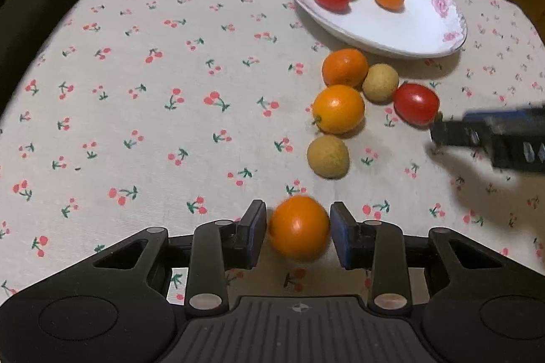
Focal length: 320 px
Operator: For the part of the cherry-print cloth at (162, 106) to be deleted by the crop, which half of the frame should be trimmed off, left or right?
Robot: Left
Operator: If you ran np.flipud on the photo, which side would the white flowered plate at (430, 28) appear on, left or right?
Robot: Right
